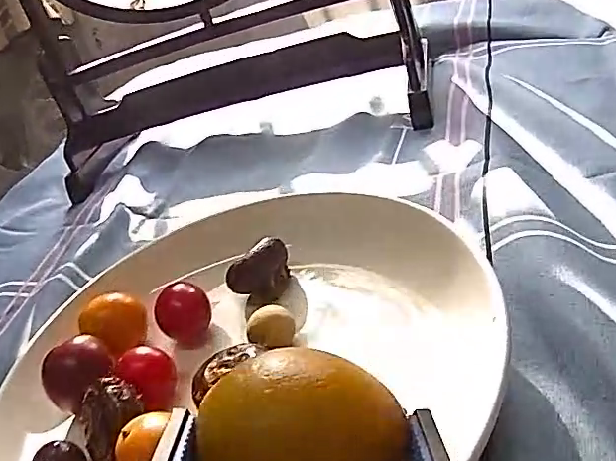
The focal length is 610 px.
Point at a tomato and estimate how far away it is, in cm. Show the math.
Location: (181, 305)
Opposite edges: (183, 282), (183, 342)
Apparent size = 342 - 282 = 60 px
True size ≈ 3.2 cm
Distance = focal length * true size / apparent size = 610 * 3.2 / 60 = 32.5 cm
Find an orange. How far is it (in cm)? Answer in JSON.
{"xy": [114, 318], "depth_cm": 31.5}
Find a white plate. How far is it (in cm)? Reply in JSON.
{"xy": [401, 296], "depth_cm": 29.1}
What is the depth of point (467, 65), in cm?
52.3
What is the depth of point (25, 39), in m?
1.247
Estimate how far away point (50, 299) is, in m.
0.394
